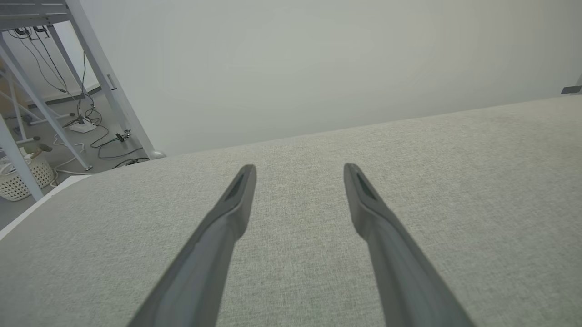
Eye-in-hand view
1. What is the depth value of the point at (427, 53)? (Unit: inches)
19.2
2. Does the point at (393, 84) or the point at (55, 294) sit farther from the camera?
point at (393, 84)
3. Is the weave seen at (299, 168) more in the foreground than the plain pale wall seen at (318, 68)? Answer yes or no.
yes
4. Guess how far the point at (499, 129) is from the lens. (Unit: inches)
11.5
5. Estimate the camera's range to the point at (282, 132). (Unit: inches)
23.3
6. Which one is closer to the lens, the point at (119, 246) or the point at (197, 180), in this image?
point at (119, 246)
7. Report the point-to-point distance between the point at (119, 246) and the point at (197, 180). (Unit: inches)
4.0
